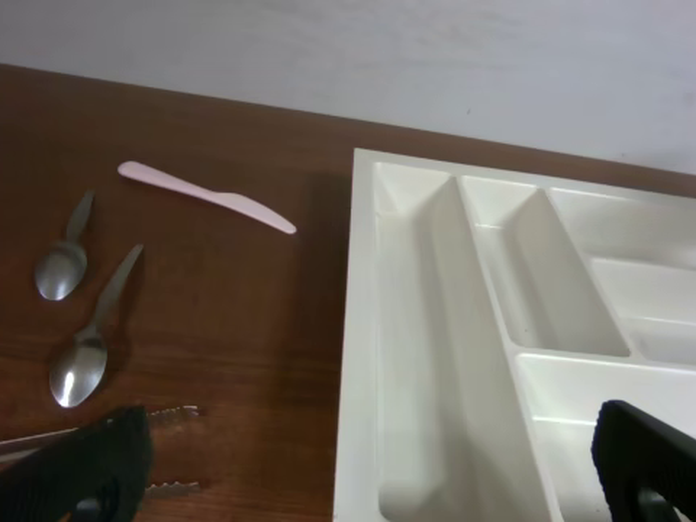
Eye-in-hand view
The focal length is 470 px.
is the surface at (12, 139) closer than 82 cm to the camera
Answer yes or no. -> Yes
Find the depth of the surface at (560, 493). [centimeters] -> About 24.4 cm
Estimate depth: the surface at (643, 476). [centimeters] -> About 7.6 cm
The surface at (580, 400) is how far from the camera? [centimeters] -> About 27.1 cm
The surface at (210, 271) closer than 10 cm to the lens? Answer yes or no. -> No
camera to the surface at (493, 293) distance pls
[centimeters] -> About 28.3 cm
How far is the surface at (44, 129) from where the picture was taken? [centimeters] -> About 47.2 cm
